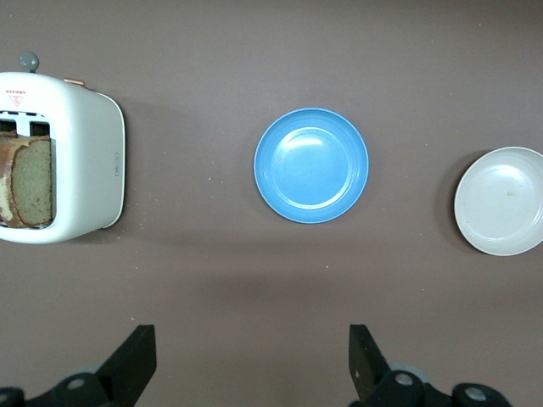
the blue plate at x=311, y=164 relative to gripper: 7.6 centimeters to the right, 10.0 centimeters up, 43.1 centimeters forward
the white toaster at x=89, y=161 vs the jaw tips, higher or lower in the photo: higher
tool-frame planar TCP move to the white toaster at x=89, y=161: 24.9 centimeters to the left, 10.0 centimeters up
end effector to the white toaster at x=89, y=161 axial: 30.2 centimeters
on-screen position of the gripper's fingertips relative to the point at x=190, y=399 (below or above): above
